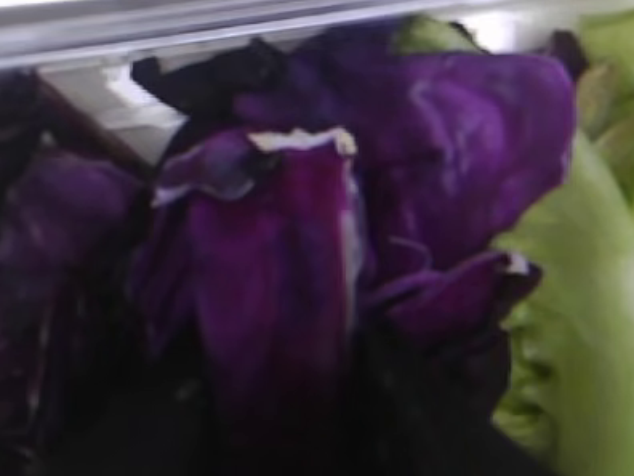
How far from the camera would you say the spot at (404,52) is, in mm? 112 mm
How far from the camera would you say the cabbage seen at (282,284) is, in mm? 105 mm
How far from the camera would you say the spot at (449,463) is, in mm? 79 mm
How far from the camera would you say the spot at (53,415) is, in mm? 119 mm
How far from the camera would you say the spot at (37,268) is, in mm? 114 mm
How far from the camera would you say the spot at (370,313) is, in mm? 114 mm
